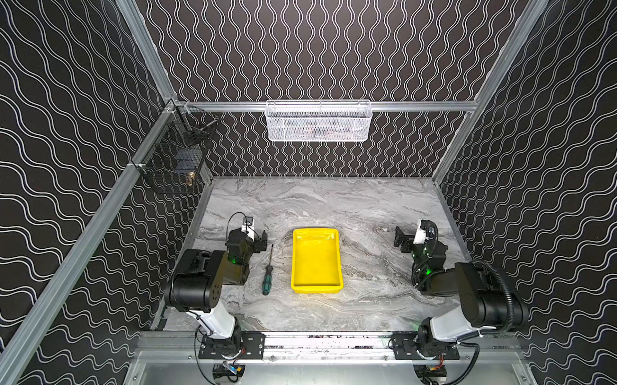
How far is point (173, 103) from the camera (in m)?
0.916
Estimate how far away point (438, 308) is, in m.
0.839
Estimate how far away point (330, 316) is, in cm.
81.9
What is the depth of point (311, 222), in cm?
106.4
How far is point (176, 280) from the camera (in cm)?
48.9
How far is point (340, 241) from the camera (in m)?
1.004
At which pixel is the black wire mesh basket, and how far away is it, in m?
(176, 157), 0.925 m
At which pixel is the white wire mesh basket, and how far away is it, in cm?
(320, 122), 62.0 cm
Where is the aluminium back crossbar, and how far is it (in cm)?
(181, 107), 93.0 cm
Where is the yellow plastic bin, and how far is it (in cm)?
(317, 264), 92.7 cm
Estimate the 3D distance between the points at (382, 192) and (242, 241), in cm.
73.1
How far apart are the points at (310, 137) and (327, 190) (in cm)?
33.4
